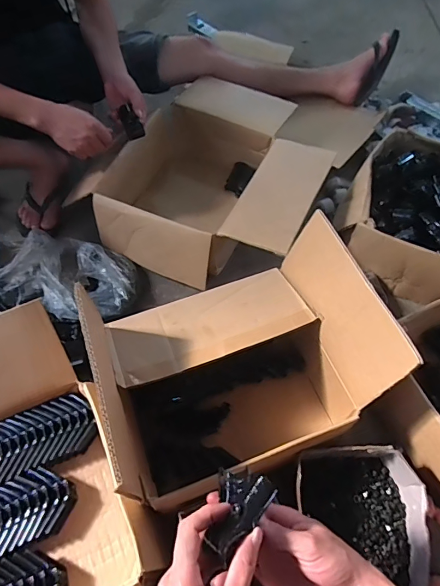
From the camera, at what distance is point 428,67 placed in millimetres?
1210

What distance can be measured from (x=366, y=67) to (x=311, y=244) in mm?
681

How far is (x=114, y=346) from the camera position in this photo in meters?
0.62

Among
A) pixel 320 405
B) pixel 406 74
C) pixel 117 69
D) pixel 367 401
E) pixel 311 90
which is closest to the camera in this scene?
pixel 367 401

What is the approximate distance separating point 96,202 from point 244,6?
105.4 cm

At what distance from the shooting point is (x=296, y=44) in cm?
135.2

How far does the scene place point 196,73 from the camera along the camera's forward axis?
998 millimetres

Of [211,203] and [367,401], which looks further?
[211,203]

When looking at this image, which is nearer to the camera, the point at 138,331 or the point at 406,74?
the point at 138,331

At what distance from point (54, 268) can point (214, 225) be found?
34.8 cm

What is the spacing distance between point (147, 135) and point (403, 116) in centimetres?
64.1

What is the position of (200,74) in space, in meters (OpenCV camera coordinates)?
(-0.047, -0.531, 1.006)

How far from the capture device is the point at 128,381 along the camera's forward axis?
0.57 metres

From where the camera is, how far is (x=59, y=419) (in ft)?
2.04

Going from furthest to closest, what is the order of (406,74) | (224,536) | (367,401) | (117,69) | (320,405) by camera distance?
(406,74), (117,69), (320,405), (367,401), (224,536)

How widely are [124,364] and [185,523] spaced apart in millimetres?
274

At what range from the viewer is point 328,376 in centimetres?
64.5

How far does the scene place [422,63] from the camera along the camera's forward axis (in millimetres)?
1223

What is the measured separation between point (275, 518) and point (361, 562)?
3.52 inches

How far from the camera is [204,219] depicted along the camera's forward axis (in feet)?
3.02

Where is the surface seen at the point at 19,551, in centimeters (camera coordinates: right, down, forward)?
(-25.5, 32.9, 52.7)

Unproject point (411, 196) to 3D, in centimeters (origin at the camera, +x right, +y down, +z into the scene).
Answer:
(36.9, -18.6, 79.7)

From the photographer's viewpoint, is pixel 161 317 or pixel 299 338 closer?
pixel 161 317
